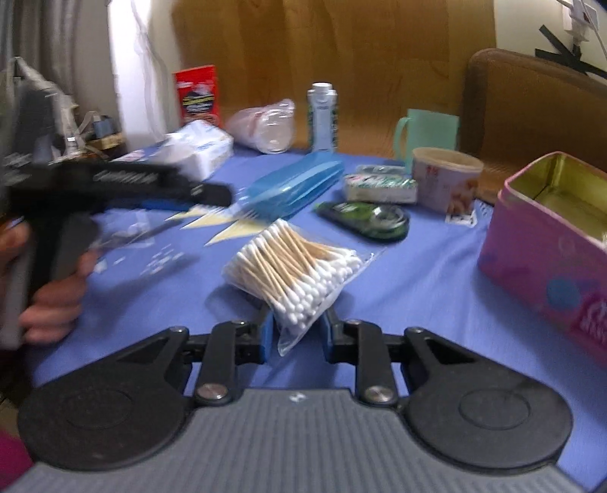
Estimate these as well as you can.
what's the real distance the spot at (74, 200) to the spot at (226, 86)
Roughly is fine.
about 61 cm

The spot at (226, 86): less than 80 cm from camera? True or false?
true

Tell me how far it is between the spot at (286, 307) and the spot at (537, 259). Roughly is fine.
about 17 cm

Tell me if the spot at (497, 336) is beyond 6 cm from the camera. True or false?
true

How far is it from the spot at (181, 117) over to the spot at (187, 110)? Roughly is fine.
about 2 cm

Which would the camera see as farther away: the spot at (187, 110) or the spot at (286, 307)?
the spot at (187, 110)

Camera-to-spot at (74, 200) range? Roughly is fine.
about 13 cm

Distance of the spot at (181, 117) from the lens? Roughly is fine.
about 53 cm

